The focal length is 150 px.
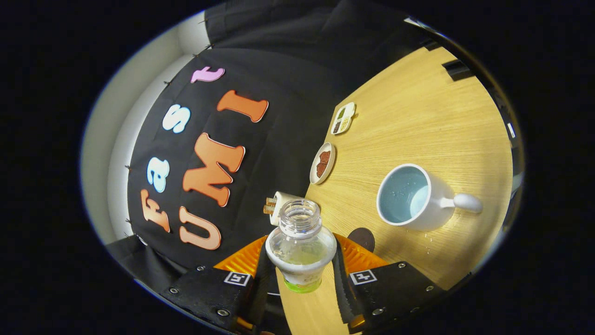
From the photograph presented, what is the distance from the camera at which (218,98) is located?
756 millimetres

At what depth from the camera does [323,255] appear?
0.099 meters

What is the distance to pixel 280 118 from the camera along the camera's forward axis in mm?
828

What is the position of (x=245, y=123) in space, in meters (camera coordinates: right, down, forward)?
(-0.314, -0.325, 0.782)

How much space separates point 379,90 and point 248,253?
2.137 feet

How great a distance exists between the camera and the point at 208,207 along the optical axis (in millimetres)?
715

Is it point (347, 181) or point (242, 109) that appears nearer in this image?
point (347, 181)

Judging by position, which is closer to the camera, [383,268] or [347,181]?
[383,268]

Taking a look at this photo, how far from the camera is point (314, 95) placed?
0.883 meters

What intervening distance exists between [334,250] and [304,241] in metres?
0.028

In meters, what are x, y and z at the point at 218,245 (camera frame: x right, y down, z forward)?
(-0.500, 0.504, 0.727)

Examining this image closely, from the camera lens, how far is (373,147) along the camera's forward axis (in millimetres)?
407

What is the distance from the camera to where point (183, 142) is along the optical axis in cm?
69.6

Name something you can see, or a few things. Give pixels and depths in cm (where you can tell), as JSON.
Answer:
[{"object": "bottle", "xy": [301, 246], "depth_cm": 10.2}, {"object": "worktop", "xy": [418, 121], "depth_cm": 26.0}, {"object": "cup", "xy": [413, 197]}, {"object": "dark coaster", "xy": [363, 238], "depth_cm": 30.3}]

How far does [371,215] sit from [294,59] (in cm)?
128.7

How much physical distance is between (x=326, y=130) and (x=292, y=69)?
611 mm

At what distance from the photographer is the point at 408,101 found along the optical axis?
0.296m

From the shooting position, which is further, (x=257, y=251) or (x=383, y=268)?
(x=257, y=251)
